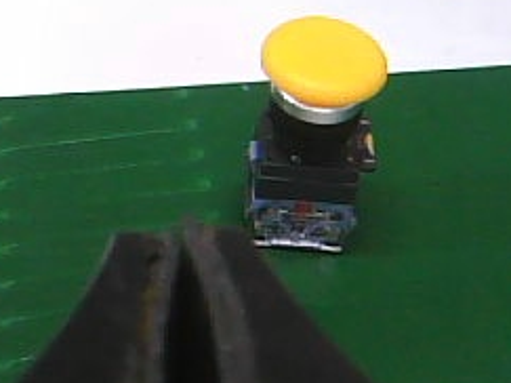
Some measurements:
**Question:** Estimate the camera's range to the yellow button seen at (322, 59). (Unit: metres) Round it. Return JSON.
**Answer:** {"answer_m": 0.32}

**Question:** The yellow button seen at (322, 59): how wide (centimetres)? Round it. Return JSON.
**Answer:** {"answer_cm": 4}

